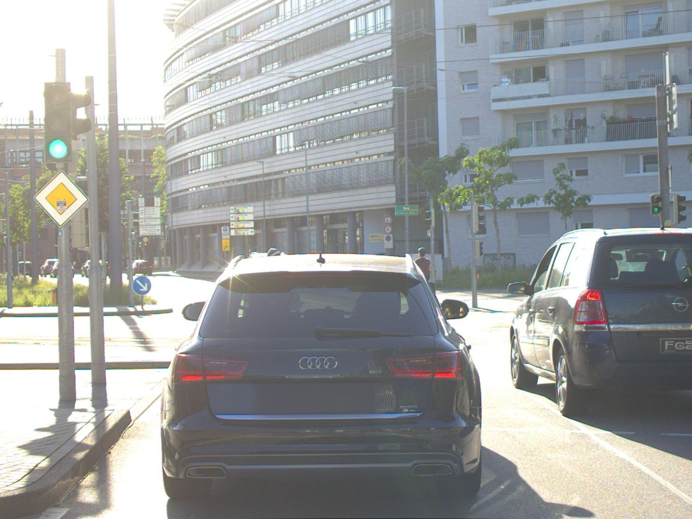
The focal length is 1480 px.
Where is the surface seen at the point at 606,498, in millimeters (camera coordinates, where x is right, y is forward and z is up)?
(1543, 8780, -1408)

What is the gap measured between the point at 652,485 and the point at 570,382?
4.20 metres

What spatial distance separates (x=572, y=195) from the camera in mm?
72901

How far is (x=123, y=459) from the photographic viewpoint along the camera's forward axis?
10786 millimetres

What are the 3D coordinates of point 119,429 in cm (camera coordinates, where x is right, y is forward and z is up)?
(-173, 1137, -129)

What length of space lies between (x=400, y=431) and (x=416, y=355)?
40 centimetres

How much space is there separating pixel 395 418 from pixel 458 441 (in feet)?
1.14

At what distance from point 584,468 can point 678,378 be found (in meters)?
2.09

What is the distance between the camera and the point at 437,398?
756 centimetres

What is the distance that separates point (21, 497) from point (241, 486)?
1.54 metres

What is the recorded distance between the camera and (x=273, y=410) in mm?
7194

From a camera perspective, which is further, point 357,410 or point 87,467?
point 87,467

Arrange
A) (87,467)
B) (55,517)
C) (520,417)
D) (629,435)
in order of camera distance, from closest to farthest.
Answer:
(55,517) → (87,467) → (629,435) → (520,417)

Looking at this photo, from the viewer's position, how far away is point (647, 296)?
38.4 ft

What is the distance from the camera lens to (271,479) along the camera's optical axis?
7.47m

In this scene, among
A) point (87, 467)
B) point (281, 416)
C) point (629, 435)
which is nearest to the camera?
point (281, 416)

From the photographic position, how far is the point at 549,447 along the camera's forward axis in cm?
1092

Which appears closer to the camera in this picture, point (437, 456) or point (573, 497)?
point (437, 456)

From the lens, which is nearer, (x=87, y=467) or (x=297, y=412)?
(x=297, y=412)

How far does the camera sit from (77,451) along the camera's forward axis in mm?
10169

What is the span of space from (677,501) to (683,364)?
315cm

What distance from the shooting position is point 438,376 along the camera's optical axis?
7626 mm

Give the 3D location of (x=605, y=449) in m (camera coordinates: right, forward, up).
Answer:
(1.92, 10.93, -1.40)
